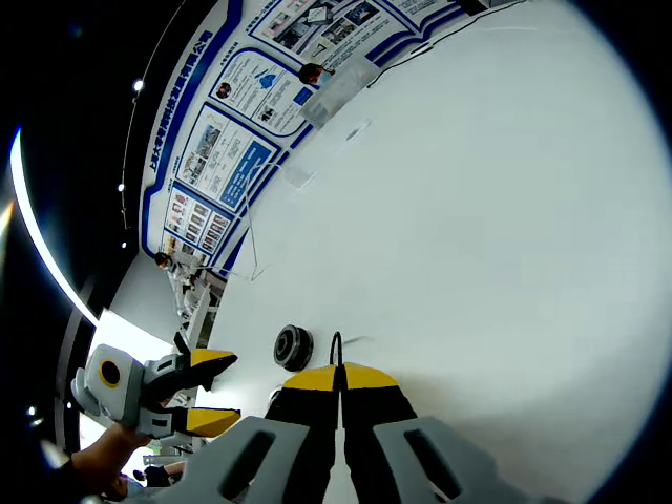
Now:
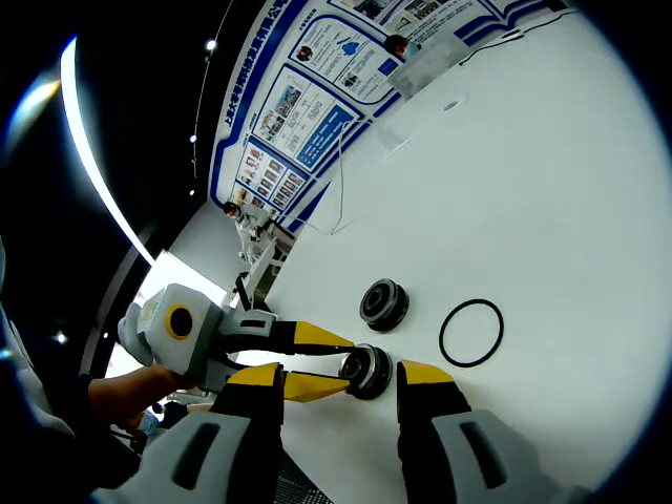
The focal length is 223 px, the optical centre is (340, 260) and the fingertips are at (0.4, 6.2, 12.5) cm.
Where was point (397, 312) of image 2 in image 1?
[303, 352]
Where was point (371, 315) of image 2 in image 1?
[282, 359]
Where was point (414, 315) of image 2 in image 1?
[320, 351]
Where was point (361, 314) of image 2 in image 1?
[275, 359]
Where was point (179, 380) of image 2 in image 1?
[132, 436]
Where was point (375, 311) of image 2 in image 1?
[284, 355]
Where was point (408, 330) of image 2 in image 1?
[316, 366]
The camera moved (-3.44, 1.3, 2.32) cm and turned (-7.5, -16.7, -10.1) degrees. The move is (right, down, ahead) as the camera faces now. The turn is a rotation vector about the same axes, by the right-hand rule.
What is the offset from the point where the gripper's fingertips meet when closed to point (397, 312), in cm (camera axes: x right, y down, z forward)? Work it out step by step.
Match in image 1: (303, 352)
Lens distortion: too large to triangulate
Depth by eye ≈ 16.9 cm
Right of the camera ≈ 4.5 cm
Down from the camera ≈ 4.1 cm
Offset = (right, down, depth) - fingertips = (4.5, 4.1, 16.9) - (0.4, 6.2, 12.5) = (4.1, -2.1, 4.4) cm
If I closed now, would that point be between the fingertips? no
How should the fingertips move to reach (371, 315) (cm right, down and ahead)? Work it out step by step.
Match in image 1: (282, 359)
Lens distortion: too large to triangulate
Depth by eye ≈ 17.7 cm
Right of the camera = (x - centre x) × depth / focal length = (371 - 340) × 17.7 / 223 = 2.5 cm
Down from the camera = (y - centre y) × depth / focal length = (315 - 260) × 17.7 / 223 = 4.4 cm
Offset = (right, down, depth) - fingertips = (2.5, 4.4, 17.7) - (0.4, 6.2, 12.5) = (2.1, -1.8, 5.2) cm
If I closed now, would that point be between the fingertips? no
